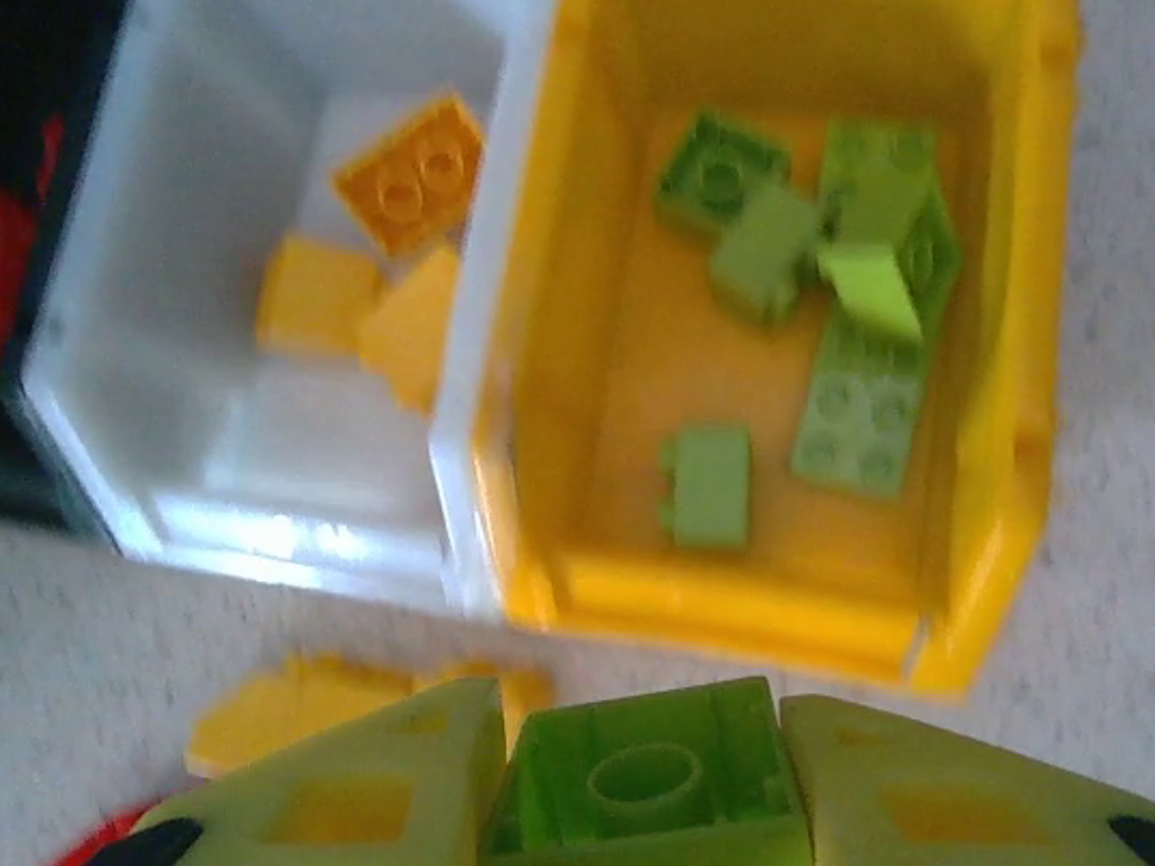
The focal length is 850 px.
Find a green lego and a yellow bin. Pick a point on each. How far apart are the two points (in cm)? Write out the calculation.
Green lego: pixel (705, 457), depth ≈ 22.3 cm
Yellow bin: pixel (781, 22), depth ≈ 22.4 cm
Offset in the image plane ≈ 11.8 cm
Depth offset = 22.4 - 22.3 = 0.1 cm
Distance = √(offset in the image plane² + depth offset²) = √(11.8² + 0.1²) = 11.8 cm
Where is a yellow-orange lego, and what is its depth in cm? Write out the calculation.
Pixel: (408, 188)
Edges: (390, 132), (452, 225)
Size in the image = √((452 - 390)² + (225 - 132)²) = 112 px
Actual size ≈ 3.3 cm
Depth = focal length × actual size / size in the image = 850 × 3.3 / 112 = 25.0 cm
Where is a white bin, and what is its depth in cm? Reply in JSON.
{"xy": [283, 33], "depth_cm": 26.5}
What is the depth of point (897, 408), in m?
0.237
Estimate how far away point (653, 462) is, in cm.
25.5
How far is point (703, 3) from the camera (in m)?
0.221
